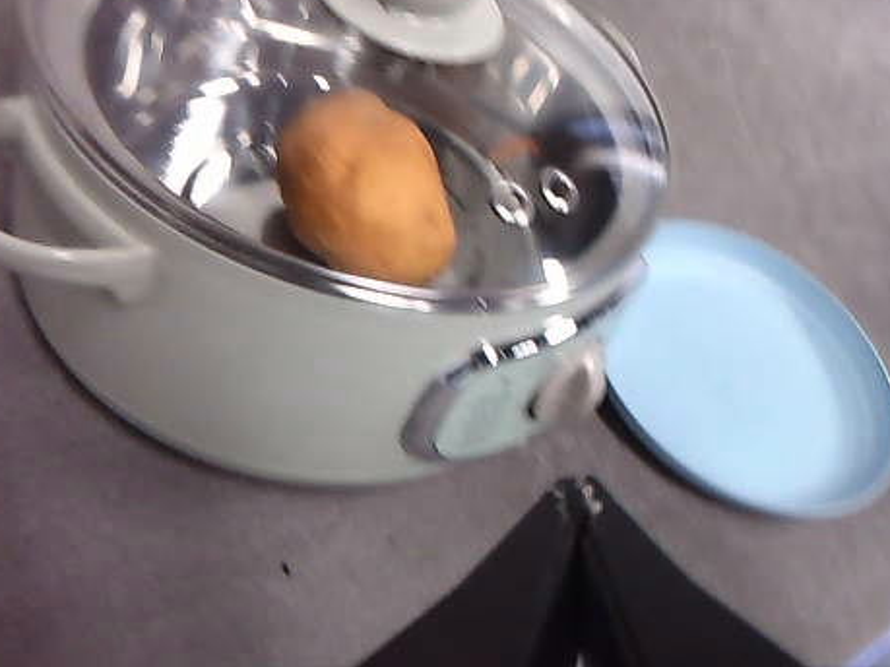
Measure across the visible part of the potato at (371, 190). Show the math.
Actual size ~ 6.3 cm
Edges: (288, 213), (439, 172)
Size in pixels = sqrt((439 - 288)**2 + (213 - 172)**2) = 156 px
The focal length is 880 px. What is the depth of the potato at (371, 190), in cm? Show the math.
Depth = focal length * actual size / size in pixels = 880 * 6.3 / 156 = 35.5 cm
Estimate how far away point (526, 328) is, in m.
0.297
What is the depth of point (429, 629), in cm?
8.7
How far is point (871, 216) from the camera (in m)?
0.687
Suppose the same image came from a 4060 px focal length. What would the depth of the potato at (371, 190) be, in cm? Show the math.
Depth = focal length * actual size / size in pixels = 4060 * 6.3 / 156 = 164.0 cm
